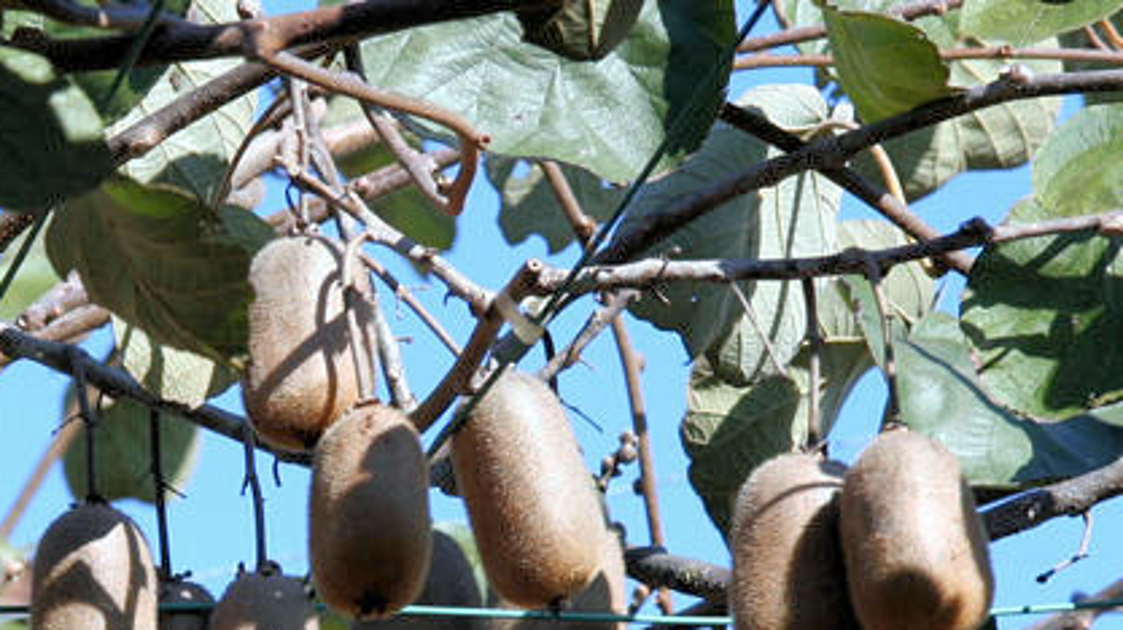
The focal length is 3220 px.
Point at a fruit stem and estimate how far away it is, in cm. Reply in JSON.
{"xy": [160, 494], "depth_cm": 99.2}
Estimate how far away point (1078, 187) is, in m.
1.148
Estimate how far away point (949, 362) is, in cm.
100.6
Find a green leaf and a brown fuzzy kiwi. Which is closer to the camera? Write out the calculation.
Green leaf: at (744, 238), depth ≈ 124.8 cm
Brown fuzzy kiwi: at (795, 577), depth ≈ 86.8 cm
Comparison: 86.8 < 124.8
Answer: brown fuzzy kiwi
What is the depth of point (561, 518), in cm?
88.0
